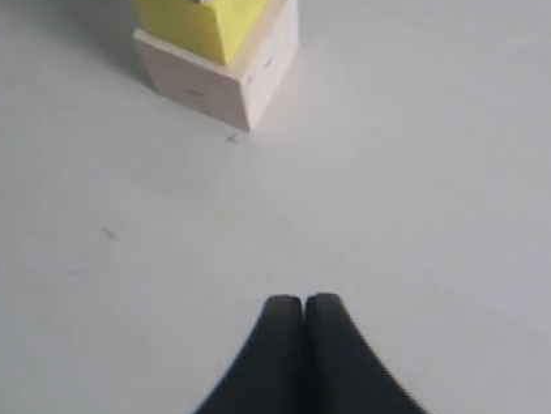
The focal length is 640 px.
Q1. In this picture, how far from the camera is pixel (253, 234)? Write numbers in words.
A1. forty-five centimetres

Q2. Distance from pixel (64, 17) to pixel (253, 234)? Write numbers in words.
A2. twenty-four centimetres

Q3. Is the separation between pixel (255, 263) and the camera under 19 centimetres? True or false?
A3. false

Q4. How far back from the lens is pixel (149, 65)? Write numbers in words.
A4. forty-four centimetres

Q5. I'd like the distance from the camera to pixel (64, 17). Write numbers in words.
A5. fifty-two centimetres

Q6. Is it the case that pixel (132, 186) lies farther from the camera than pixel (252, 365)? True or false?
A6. true

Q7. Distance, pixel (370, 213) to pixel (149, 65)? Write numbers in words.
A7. eighteen centimetres

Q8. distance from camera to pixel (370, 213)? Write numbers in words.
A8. forty-five centimetres

